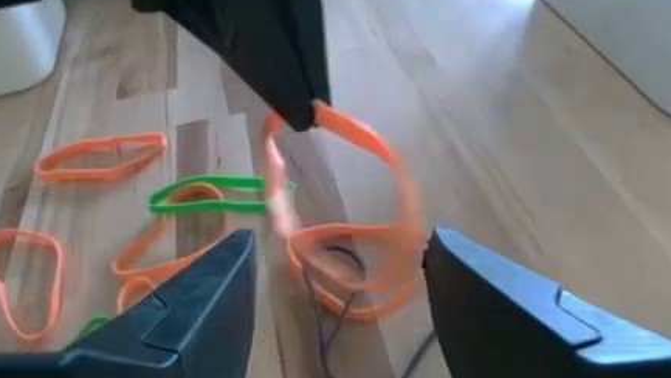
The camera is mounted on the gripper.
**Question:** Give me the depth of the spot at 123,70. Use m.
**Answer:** It's roughly 0.355 m from the lens.

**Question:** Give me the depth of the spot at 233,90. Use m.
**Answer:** It's roughly 0.332 m from the lens.

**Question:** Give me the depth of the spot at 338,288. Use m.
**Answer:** It's roughly 0.231 m from the lens.

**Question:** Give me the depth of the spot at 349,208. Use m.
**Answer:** It's roughly 0.261 m from the lens.

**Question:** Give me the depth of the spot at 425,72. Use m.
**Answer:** It's roughly 0.333 m from the lens.

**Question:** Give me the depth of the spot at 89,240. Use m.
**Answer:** It's roughly 0.255 m from the lens.

